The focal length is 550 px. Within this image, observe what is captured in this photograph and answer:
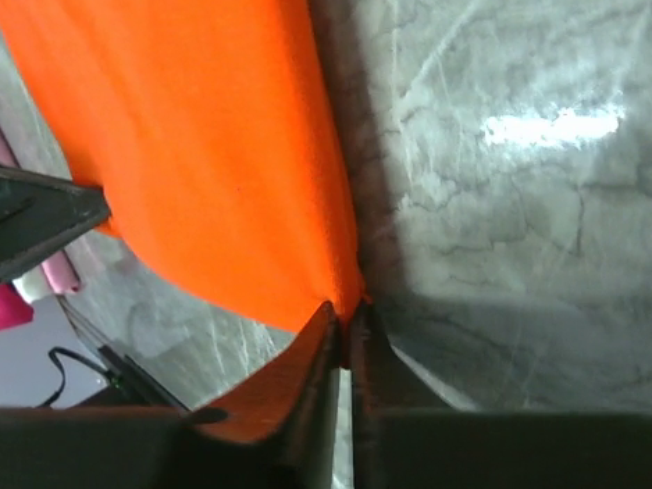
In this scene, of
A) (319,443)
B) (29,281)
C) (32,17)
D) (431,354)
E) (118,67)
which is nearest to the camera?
(319,443)

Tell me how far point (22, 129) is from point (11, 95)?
0.03m

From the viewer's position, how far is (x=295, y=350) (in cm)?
10.8

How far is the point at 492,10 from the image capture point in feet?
0.27

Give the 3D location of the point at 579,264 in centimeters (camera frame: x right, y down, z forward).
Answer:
(4.3, 0.3, 8.9)

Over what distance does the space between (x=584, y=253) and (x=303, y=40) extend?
0.07 meters

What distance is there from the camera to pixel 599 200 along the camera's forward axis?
3.18 inches

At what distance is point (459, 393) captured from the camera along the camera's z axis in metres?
0.13

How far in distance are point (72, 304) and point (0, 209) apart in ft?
1.44

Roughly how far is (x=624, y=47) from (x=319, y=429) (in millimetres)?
73

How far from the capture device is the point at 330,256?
0.13 metres

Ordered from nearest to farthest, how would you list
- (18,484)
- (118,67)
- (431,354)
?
(18,484) → (431,354) → (118,67)

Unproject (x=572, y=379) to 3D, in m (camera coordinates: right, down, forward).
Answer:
(0.047, 0.026, 0.102)

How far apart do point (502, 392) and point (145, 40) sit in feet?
0.45

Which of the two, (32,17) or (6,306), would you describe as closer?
(32,17)

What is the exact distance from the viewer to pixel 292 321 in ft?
0.56

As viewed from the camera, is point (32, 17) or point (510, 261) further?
point (32, 17)

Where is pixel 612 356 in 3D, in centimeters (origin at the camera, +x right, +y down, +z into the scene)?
(5.0, 2.0, 9.1)

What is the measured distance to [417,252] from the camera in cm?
12.1

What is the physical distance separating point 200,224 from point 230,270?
19 mm

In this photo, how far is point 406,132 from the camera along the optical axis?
0.352 feet

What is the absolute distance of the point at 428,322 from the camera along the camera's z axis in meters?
0.13

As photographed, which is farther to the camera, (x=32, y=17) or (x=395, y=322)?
(x=32, y=17)
